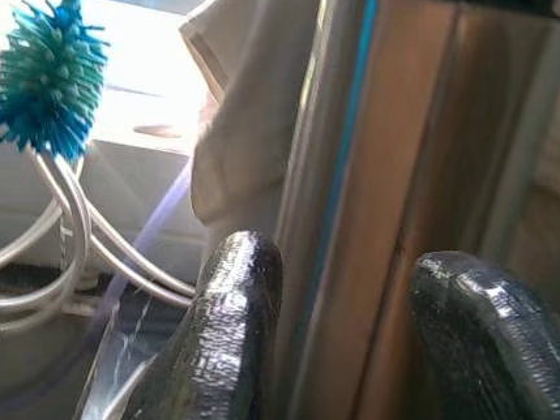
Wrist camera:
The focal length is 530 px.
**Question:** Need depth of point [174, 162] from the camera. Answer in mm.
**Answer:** That's 454 millimetres.

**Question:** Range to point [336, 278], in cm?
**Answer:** Close to 24.0 centimetres.

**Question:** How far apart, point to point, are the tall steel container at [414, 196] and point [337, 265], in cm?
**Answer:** It's about 4.6 centimetres.

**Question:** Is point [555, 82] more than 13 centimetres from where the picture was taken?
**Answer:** yes

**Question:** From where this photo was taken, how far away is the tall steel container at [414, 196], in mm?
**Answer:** It's roughly 230 millimetres from the lens.

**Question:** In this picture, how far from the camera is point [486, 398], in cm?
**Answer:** 6.7 centimetres.

